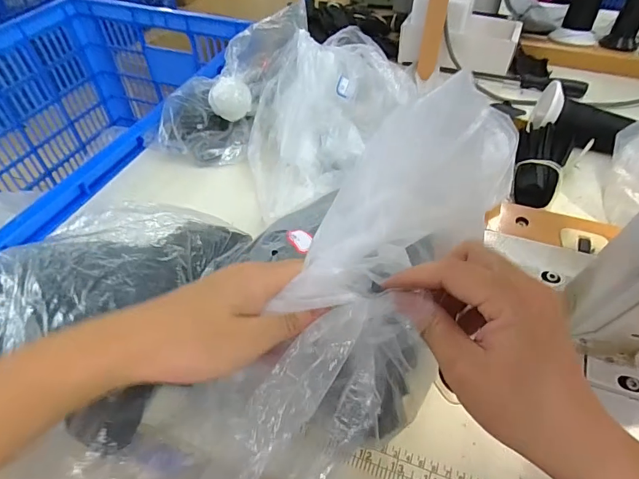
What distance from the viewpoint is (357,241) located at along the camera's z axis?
237 millimetres

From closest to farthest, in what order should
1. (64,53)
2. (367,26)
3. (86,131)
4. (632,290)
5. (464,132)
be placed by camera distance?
(464,132)
(632,290)
(367,26)
(64,53)
(86,131)

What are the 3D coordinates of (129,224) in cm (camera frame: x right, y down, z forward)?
(-15.5, -1.1, 33.9)

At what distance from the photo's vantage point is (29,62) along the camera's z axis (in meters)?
0.854

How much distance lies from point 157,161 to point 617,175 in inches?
20.76

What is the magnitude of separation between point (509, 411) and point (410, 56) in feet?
2.102

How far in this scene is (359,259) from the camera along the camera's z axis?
0.235 m

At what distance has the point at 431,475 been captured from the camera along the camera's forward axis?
0.983 ft

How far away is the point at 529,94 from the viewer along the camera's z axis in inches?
25.81

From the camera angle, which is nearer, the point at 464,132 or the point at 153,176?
the point at 464,132

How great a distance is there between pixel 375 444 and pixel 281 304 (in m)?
0.123

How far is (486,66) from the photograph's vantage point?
0.674 metres

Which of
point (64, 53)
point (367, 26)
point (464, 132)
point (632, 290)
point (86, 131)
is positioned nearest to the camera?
point (464, 132)

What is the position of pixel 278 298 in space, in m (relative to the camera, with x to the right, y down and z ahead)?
(-0.022, 0.032, 0.219)

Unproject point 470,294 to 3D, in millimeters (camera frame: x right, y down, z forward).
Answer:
(74, 27, 199)

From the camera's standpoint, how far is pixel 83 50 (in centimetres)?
95.3

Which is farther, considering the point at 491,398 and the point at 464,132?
the point at 464,132

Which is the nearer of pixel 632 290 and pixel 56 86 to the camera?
pixel 632 290

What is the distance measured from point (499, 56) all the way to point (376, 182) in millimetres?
555

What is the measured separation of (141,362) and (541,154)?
50.7 cm

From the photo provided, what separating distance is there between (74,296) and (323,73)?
36.1cm

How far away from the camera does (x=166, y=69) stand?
0.957 m

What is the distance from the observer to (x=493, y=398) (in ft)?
0.609
